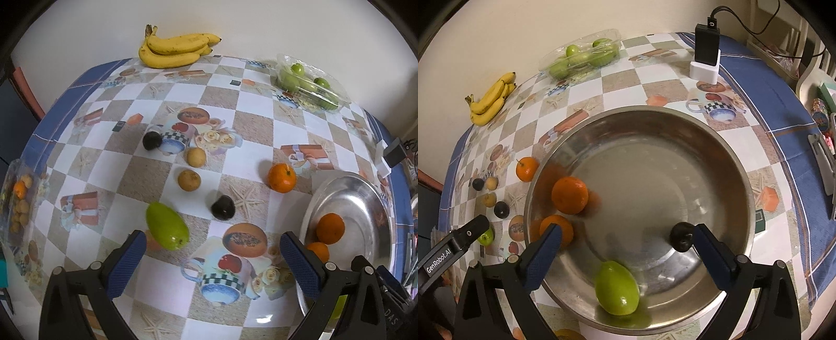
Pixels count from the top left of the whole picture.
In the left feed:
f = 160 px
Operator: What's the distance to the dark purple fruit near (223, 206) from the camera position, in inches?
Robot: About 6.6 inches.
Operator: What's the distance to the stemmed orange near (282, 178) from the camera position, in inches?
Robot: About 6.9 inches.
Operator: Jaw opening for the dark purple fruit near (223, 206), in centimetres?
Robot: About 2.7 centimetres.
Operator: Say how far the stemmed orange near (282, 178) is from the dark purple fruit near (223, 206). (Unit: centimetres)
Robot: About 7.7 centimetres.
